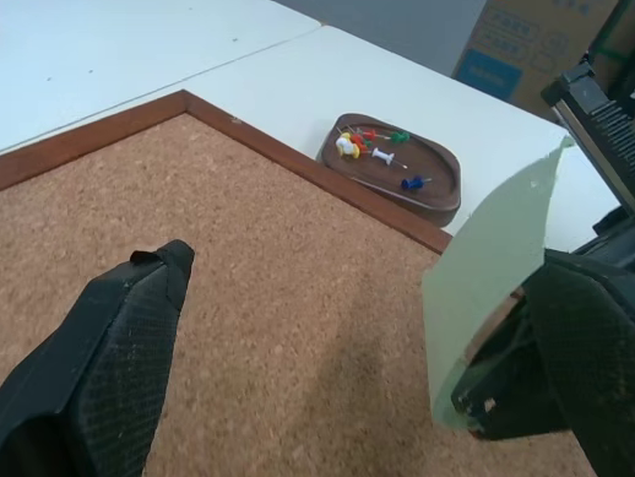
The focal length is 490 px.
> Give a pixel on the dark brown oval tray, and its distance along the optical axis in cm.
(394, 162), 30.1 cm
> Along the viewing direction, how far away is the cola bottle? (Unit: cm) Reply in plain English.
I don't see a cola bottle.
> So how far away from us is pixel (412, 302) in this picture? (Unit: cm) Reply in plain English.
Pixel (412, 302) is at a depth of 20.8 cm.
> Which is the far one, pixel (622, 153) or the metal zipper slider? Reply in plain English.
I don't see the metal zipper slider anywhere in the frame.
